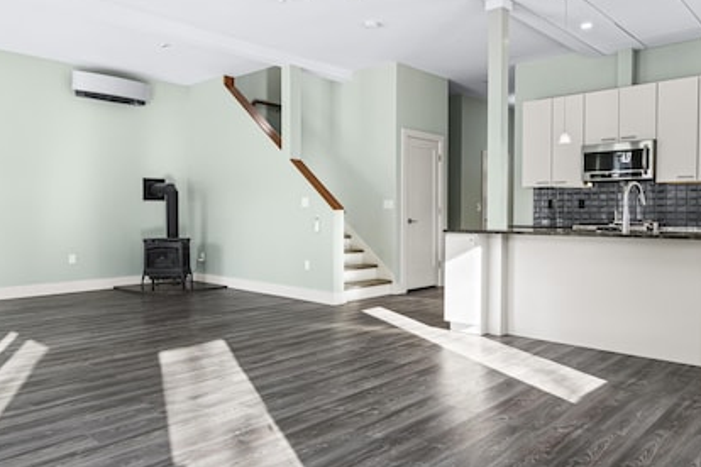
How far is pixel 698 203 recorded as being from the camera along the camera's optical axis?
583cm

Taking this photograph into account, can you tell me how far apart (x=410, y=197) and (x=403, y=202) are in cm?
18

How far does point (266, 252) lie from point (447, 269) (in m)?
3.32

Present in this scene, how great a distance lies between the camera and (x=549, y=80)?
6.88 m

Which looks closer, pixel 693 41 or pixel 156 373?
pixel 156 373

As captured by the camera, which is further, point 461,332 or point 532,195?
point 532,195

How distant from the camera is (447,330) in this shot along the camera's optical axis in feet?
16.5

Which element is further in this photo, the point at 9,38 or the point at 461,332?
the point at 9,38

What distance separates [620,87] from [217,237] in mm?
5818

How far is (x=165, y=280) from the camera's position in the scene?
8.35 m

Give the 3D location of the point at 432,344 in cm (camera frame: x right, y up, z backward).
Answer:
(68, -90, -456)

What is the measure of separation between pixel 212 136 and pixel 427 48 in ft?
11.8

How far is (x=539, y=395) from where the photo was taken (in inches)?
129

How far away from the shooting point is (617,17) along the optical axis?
519 centimetres

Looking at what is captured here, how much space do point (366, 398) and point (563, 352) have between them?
180 cm

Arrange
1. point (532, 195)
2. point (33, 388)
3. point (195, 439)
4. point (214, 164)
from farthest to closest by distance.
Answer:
point (214, 164) > point (532, 195) > point (33, 388) > point (195, 439)

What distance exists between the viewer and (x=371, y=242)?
304 inches

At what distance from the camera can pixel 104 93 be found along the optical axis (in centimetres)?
760

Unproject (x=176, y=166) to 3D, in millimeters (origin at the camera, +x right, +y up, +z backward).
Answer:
(-2663, 1043, -8761)

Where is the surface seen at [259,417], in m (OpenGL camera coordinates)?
(-0.47, -0.97, -3.02)

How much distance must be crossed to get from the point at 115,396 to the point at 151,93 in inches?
234

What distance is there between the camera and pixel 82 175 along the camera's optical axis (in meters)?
7.76

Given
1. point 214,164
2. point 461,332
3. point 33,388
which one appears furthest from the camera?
point 214,164
